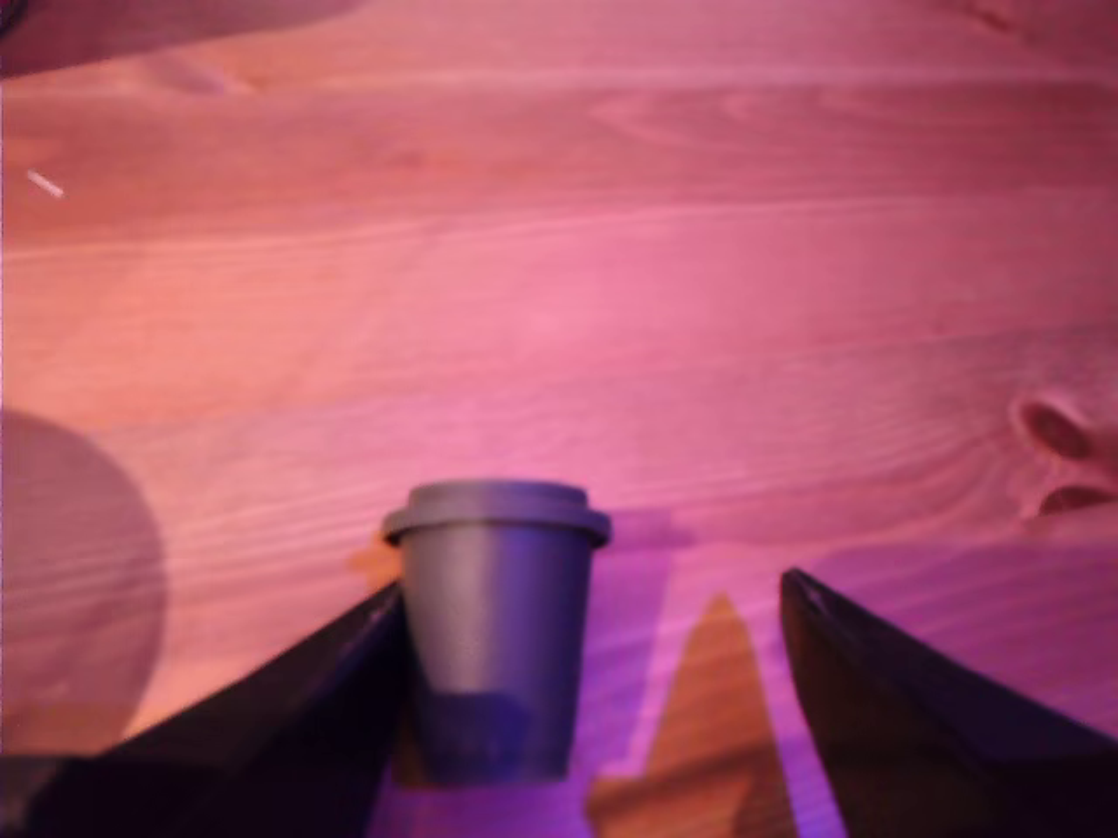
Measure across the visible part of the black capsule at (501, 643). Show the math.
Real span ≈ 4.2 cm
Opposite edges: (494, 480), (507, 783)
Span in the image = sqrt((507 - 494)^2 + (783 - 480)^2) = 303 px
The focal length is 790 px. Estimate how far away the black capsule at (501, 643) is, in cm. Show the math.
Depth = focal length * real span / span in the image = 790 * 4.2 / 303 = 11.0 cm
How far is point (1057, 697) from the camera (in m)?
0.148
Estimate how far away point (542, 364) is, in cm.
17.0
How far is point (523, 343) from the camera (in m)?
0.172
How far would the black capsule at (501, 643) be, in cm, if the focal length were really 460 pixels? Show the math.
Depth = focal length * real span / span in the image = 460 * 4.2 / 303 = 6.4 cm
